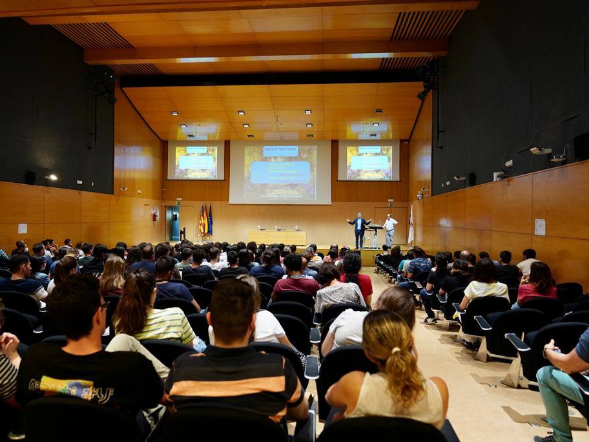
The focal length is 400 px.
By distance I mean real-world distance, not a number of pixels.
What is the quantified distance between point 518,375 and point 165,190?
17.8m

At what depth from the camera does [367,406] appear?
1.43 metres

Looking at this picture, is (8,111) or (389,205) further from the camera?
(389,205)

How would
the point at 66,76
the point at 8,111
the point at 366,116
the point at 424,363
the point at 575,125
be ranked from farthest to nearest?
the point at 366,116 > the point at 66,76 > the point at 8,111 > the point at 575,125 > the point at 424,363

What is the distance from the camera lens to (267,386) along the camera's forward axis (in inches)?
56.4

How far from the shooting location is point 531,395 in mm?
3658

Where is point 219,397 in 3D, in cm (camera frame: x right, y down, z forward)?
(-27, 62, 140)

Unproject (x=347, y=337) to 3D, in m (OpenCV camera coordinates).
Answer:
(0.32, 0.71, 2.43)

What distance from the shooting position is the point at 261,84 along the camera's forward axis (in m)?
14.0

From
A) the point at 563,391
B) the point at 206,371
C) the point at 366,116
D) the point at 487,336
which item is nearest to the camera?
the point at 206,371

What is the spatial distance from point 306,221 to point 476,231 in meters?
10.6

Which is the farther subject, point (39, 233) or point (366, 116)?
point (366, 116)

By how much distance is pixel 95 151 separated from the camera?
13.0m

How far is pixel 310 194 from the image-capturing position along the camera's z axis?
61.1 ft

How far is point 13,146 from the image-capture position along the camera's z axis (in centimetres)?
935

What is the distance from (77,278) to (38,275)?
3789 millimetres

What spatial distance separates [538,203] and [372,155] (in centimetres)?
1247

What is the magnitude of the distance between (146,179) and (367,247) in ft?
32.8

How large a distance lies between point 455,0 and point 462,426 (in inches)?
350

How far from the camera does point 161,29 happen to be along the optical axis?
1079 cm

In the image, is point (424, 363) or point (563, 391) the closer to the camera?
point (563, 391)

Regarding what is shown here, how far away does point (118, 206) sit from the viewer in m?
14.4

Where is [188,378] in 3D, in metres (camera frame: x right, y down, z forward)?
(-0.39, 0.57, 1.44)
